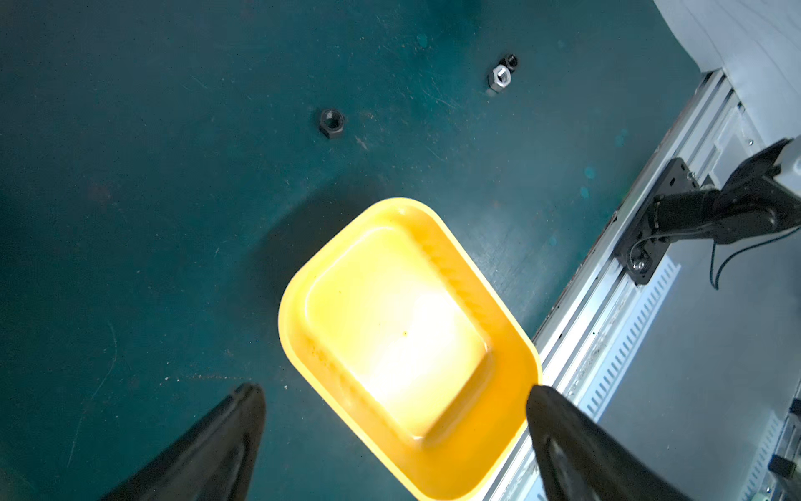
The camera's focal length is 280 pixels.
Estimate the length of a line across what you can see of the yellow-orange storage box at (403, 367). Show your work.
Real size ≈ 16.3 cm
Endpoints: (344, 421), (491, 287)
Size in the image = sqrt((491 - 344)^2 + (421 - 287)^2) = 199 px
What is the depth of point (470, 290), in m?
0.285
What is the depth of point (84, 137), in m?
0.229
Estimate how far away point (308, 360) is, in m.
0.228
